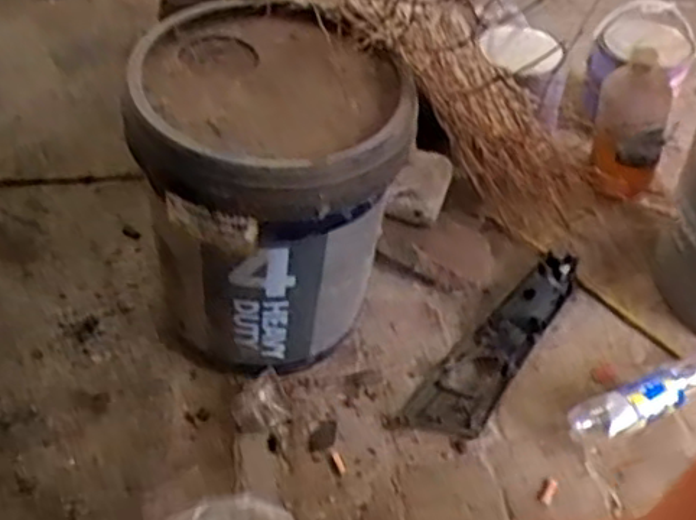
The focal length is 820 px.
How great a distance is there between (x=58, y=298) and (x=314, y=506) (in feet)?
1.40

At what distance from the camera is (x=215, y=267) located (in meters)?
0.88

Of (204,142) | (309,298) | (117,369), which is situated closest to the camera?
(204,142)

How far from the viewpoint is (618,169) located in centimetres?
119.3

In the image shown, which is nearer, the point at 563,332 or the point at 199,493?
the point at 199,493

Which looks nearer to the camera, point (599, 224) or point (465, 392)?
point (465, 392)

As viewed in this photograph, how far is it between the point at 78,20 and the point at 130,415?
729 millimetres

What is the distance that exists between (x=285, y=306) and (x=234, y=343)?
3.32 inches

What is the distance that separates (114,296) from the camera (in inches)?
42.10

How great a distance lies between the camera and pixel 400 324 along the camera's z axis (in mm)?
1083

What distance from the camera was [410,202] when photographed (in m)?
1.11

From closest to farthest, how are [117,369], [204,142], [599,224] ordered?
[204,142] → [117,369] → [599,224]

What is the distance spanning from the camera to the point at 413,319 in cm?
109.2

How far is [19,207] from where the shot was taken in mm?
1154

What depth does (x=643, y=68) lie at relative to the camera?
1.13 metres

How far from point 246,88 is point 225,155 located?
103 mm

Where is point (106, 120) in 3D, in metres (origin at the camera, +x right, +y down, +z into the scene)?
(-0.396, -0.228, 1.346)

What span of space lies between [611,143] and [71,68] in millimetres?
875

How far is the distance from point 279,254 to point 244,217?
0.08 meters

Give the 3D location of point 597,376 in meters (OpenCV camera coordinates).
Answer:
(0.323, 0.151, 1.060)

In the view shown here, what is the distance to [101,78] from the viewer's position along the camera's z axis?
1398 millimetres

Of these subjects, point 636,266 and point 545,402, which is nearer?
point 545,402

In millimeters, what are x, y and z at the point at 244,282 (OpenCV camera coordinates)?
(-110, 24, 872)
